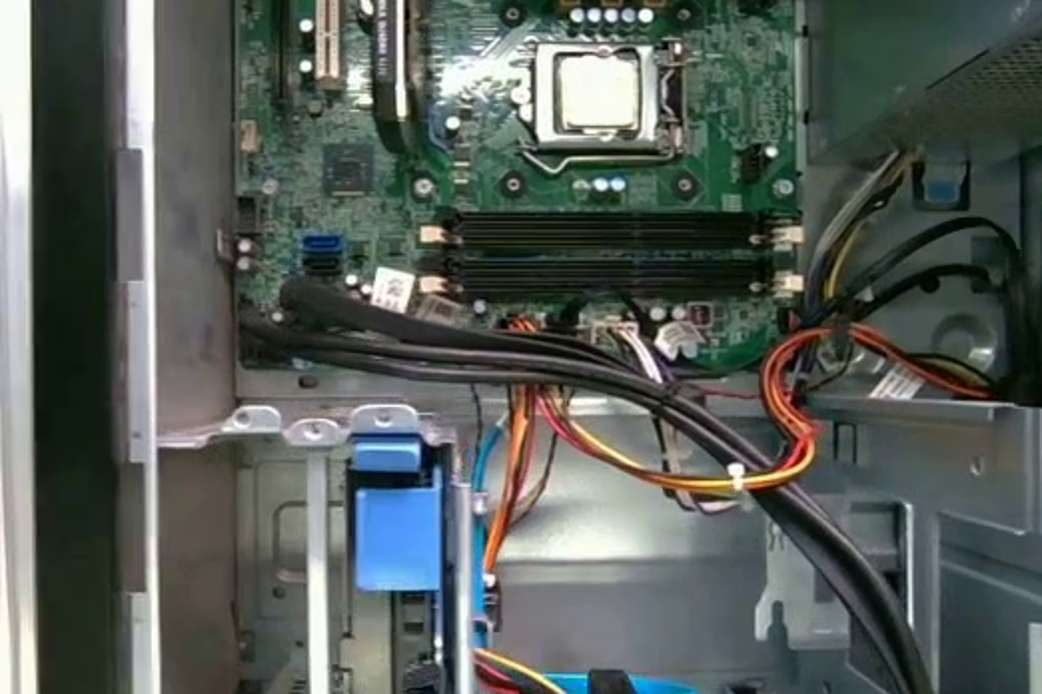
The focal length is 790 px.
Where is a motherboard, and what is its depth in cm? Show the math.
Pixel: (518, 106)
Endpoints: (236, 133), (795, 133)
Size in the image = 795 - 236 = 559 px
Physical size ~ 24.5 cm
Depth = focal length * physical size / size in the image = 790 * 24.5 / 559 = 34.6 cm
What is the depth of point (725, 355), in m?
0.347
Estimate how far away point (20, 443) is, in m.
0.357
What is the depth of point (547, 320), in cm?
33.8
